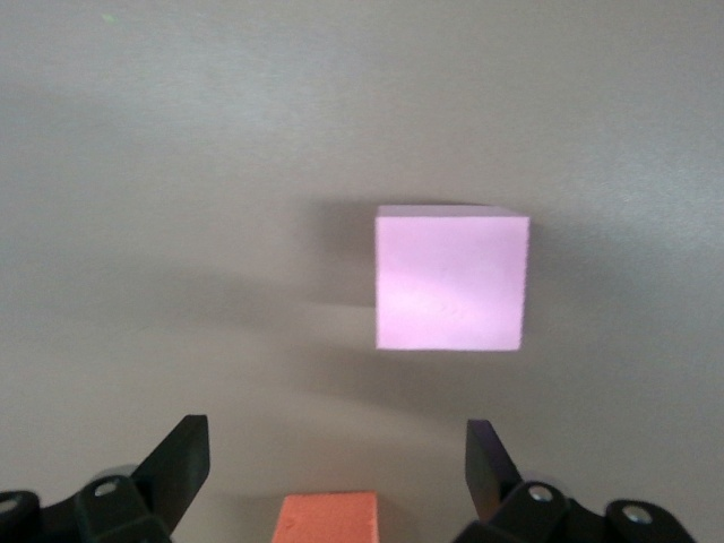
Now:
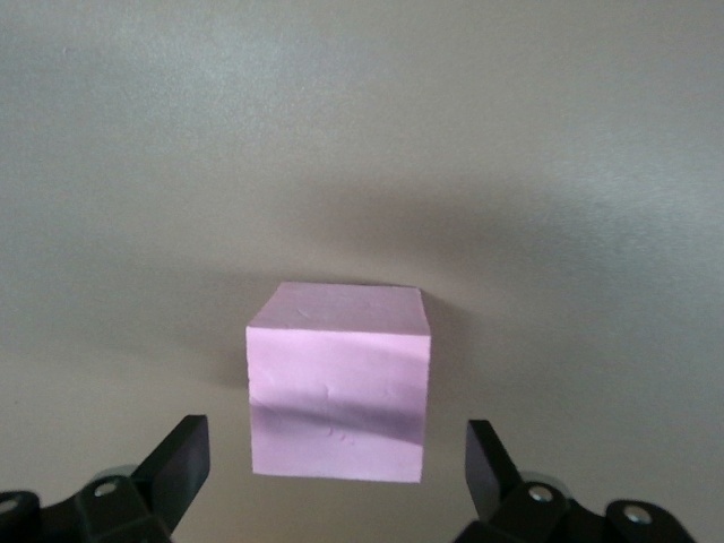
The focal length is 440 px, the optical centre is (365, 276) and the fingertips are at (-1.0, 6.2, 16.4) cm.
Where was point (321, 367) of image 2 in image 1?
[438, 249]
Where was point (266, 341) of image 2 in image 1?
[394, 228]
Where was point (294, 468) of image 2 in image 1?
[413, 342]
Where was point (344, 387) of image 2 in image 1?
[457, 266]
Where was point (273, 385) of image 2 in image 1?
[397, 267]
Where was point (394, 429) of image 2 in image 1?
[497, 302]
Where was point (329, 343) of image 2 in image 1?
[446, 227]
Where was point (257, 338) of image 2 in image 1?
[386, 226]
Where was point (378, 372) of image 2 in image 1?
[485, 251]
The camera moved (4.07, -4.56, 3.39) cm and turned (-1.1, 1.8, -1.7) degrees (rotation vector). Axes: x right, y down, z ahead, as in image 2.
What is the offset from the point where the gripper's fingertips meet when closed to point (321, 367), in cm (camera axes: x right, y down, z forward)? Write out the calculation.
In image 1: (438, 249)
Lens distortion: small
Corrected for the turn = (438, 249) rotated by (1.1, -1.8, 1.7) degrees = (425, 243)
Shift in y = 243 − 367 = -124 px
Pixels from centre = 243 − 276 = -33 px
Depth = (focal length × move down − pixels from centre × move ahead) / shift = (440 × (-4.56) − (-33) × 3.39) / (-124) = (-2006.4 − (-111.87)) / (-124) = -1894.53 / (-124) = 15.3 cm
Right of the camera = (x − centre x) × depth / focal length = (321 − 365) × 15.3 / 440 = -1.5 cm
Down from the camera = (y − centre y) × depth / focal length = (367 − 276) × 15.3 / 440 = 3.2 cm
Offset = (right, down, depth) − fingertips = (-1.5, 3.2, 15.3) − (-1.0, 6.2, 16.4) = (-0.5, -3.0, -1.1) cm
If I closed now, would that point be between the fingertips? no
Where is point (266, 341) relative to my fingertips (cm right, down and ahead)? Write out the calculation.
In image 1: (394, 228)
Lens distortion: small
Corrected for the turn = (394, 228) rotated by (1.1, -1.8, 1.7) degrees = (382, 220)
Shift in y = 220 − 341 = -121 px
Pixels from centre = 220 − 276 = -56 px
Depth = (focal length × move down − pixels from centre × move ahead) / shift = (440 × (-4.56) − (-56) × 3.39) / (-121) = (-2006.4 − (-189.84)) / (-121) = -1816.56 / (-121) = 15.0 cm
Right of the camera = (x − centre x) × depth / focal length = (266 − 365) × 15.0 / 440 = -3.4 cm
Down from the camera = (y − centre y) × depth / focal length = (341 − 276) × 15.0 / 440 = 2.2 cm
Offset = (right, down, depth) − fingertips = (-3.4, 2.2, 15.0) − (-1.0, 6.2, 16.4) = (-2.4, -4.0, -1.4) cm
If I closed now, would that point be between the fingertips? no
